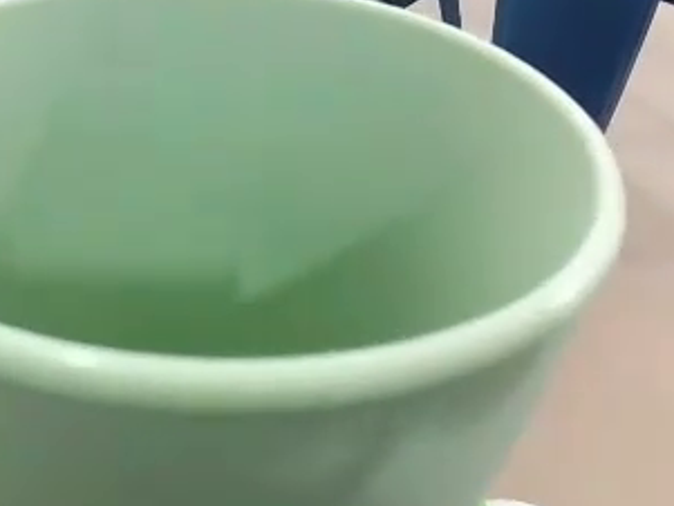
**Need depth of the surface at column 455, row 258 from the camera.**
110 mm

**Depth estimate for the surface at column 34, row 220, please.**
114 mm

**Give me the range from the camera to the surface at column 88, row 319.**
127 mm

